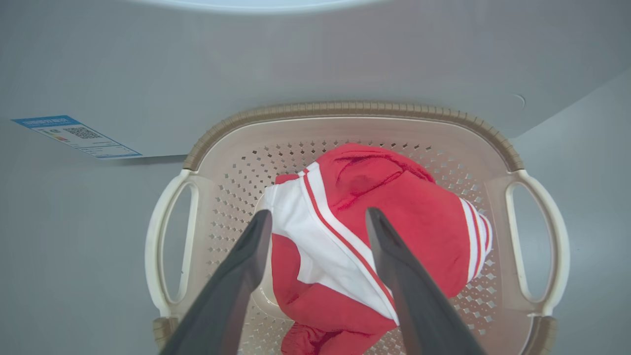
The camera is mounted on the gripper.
Checking: how far is point <256, 172> from my camera right now? Give it in cm.
Answer:
25.1 centimetres
Camera-to-loop handle at pixel <154, 247> range? Give it in cm.
Answer:
15.3 centimetres
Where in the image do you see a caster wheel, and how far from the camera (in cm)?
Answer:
No caster wheel visible
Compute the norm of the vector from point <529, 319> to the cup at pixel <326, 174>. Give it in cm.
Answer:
No cup visible
